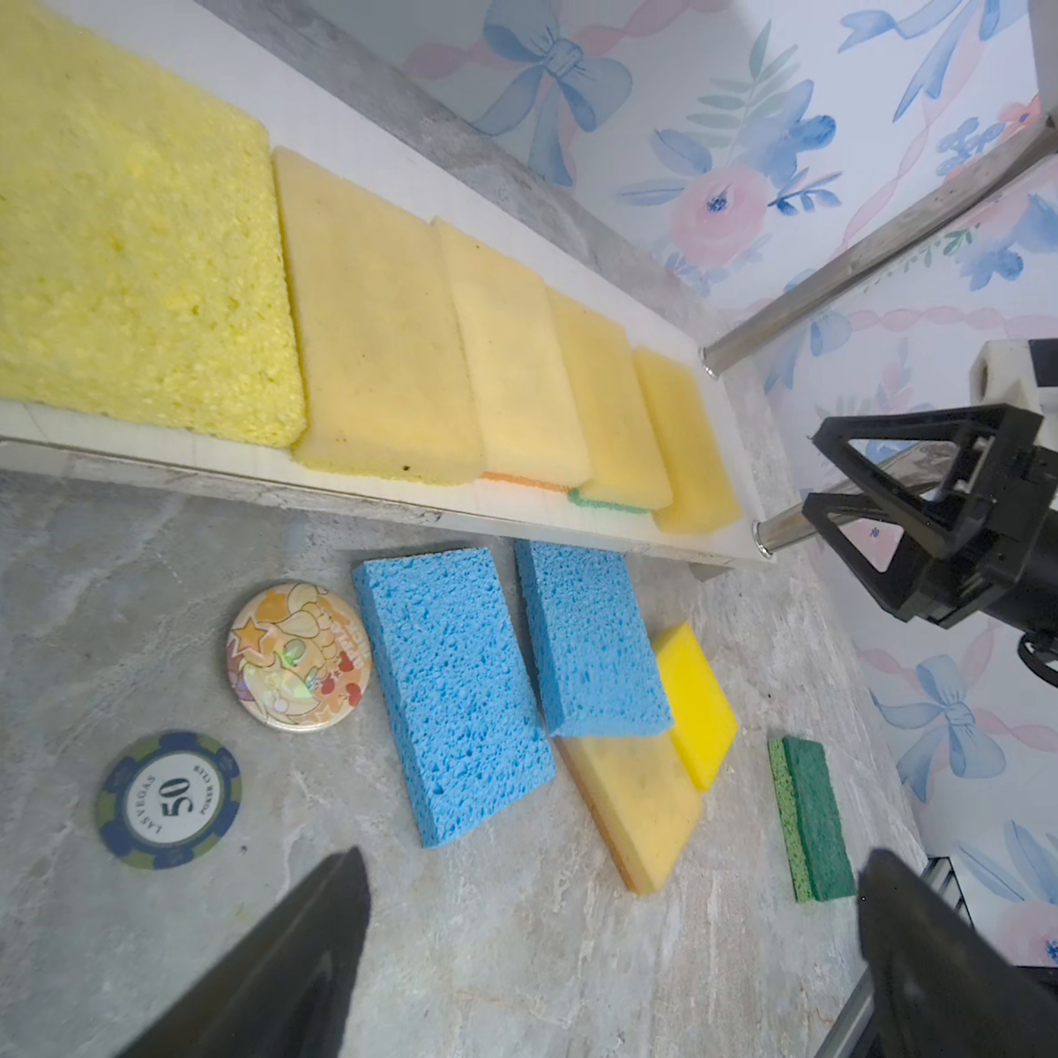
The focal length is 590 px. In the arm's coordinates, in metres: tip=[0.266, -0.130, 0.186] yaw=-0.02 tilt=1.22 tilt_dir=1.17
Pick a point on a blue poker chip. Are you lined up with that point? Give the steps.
Blue poker chip: pixel (169, 799)
Going straight down, the gripper lands at: (218, 935)
Error right in the image ≈ -0.029 m
Error up in the image ≈ 0.035 m
Image right, in the arm's axes = (cos(yaw), sin(yaw)) = (cos(-0.02), sin(-0.02)) = (1.000, -0.020)
Image up, in the arm's axes = (-sin(yaw), cos(yaw)) = (0.020, 1.000)
Move = error right * image right + error up * image up = -0.029 * (1.000, -0.020) + 0.035 * (0.020, 1.000) = (-0.028, 0.036) m
Target = tip + move = (0.266, -0.130) + (-0.028, 0.036) = (0.238, -0.094) m
Length of the move = sqrt((-0.028)^2 + 0.036^2) = 0.046 m
Lined up (within 0.02 m)? 0.046 >= 0.02, so no
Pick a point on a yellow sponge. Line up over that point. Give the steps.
Yellow sponge: pixel (128, 258)
Going straight down, the gripper lands at: (218, 935)
Error right in the image ≈ -0.101 m
Error up in the image ≈ 0.148 m
Image right, in the arm's axes = (cos(yaw), sin(yaw)) = (cos(-0.02), sin(-0.02)) = (1.000, -0.020)
Image up, in the arm's axes = (-sin(yaw), cos(yaw)) = (0.020, 1.000)
Move = error right * image right + error up * image up = -0.101 * (1.000, -0.020) + 0.148 * (0.020, 1.000) = (-0.098, 0.150) m
Target = tip + move = (0.266, -0.130) + (-0.098, 0.150) = (0.168, 0.020) m
Length of the move = sqrt((-0.098)^2 + 0.150^2) = 0.179 m
Already lined up (within 0.02 m)? 0.179 >= 0.02, so no
